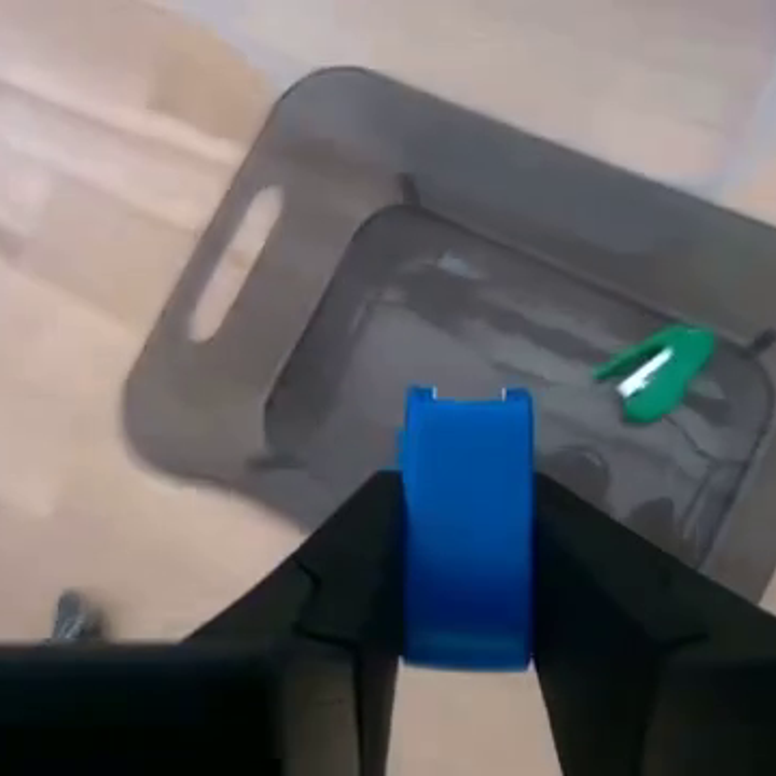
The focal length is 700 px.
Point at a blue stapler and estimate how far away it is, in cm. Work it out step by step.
Position in the image: (466, 516)
Endpoints: (466, 399), (466, 669)
Apparent size = 669 - 399 = 270 px
Actual size: about 3.6 cm
Distance from the camera = focal length * actual size / apparent size = 700 * 3.6 / 270 = 9.3 cm
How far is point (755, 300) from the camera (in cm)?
23.2
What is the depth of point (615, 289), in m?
0.265
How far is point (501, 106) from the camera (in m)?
0.287
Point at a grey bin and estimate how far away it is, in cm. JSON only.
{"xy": [296, 149], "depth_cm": 23.2}
